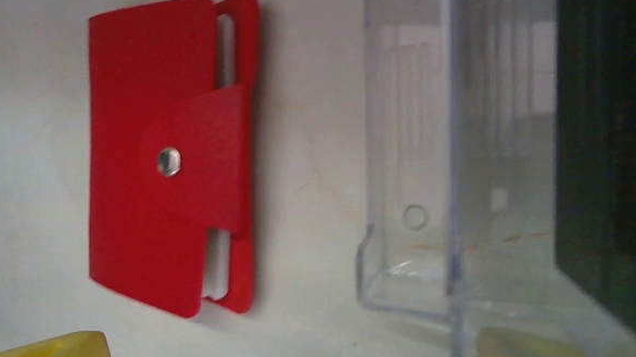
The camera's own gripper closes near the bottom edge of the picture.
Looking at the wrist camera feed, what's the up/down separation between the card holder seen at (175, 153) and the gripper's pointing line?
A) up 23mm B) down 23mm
A) up 23mm
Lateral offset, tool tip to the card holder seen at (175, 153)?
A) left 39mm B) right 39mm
A) left 39mm
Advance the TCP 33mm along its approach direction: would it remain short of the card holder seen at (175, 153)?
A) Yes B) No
A) Yes
